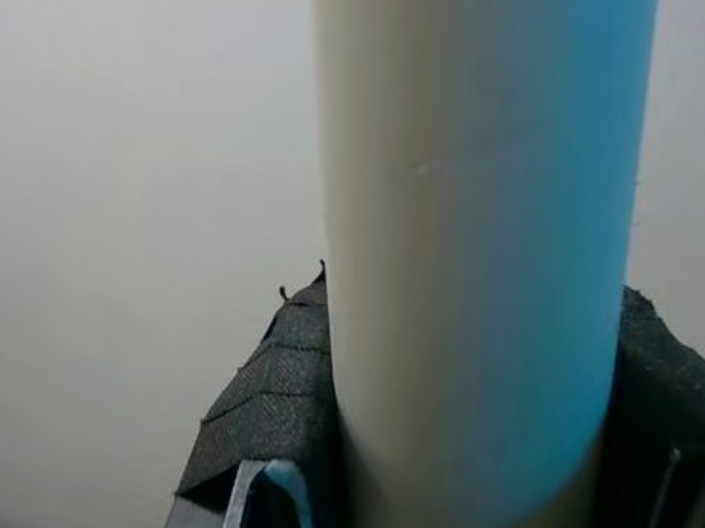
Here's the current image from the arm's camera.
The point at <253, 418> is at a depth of 65mm.
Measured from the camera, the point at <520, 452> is 62mm away.
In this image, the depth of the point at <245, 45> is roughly 503mm.
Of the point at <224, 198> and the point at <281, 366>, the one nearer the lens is the point at <281, 366>.
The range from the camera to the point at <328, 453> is 68mm.
